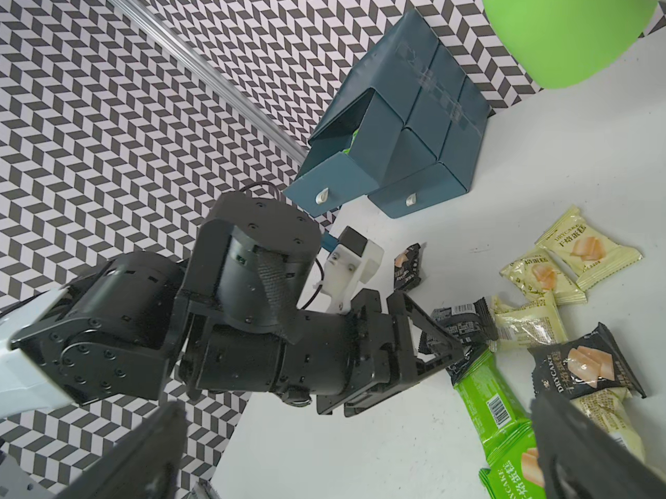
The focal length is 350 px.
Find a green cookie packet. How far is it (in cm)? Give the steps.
Pixel: (497, 413)
Endpoints: (469, 414), (513, 394)
Size in the image = sqrt((513 - 469)^2 + (414 - 394)^2) = 48 px
Real size: about 4.4 cm
Distance = focal length * real size / size in the image = 350 * 4.4 / 48 = 32.1 cm
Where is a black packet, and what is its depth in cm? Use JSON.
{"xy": [553, 376], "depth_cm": 28.5}
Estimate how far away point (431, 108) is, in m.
0.54
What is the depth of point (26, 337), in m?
0.21
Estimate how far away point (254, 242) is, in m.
0.20
